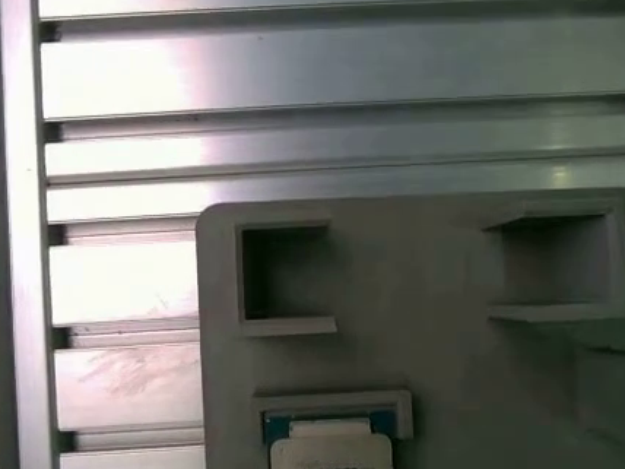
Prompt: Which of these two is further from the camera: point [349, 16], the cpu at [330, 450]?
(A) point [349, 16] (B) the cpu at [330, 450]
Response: A

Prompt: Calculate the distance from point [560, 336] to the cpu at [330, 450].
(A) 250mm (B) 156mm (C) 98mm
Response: C

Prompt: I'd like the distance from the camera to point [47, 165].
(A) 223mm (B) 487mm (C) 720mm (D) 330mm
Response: A

